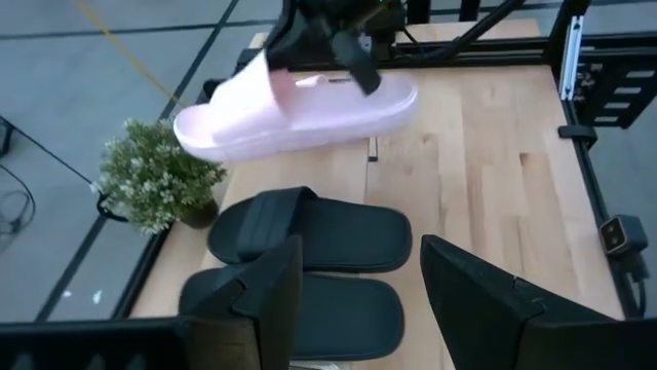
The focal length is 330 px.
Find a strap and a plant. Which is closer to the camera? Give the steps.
Strap: at (263, 232), depth: about 35.8 cm
Plant: at (156, 181), depth: about 45.8 cm
Depths: 35.8 < 45.8
Closer: strap
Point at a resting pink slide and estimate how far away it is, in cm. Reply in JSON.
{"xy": [270, 114], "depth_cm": 30.2}
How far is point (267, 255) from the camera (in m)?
0.088
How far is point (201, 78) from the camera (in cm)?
237.4
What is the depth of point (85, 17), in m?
3.219
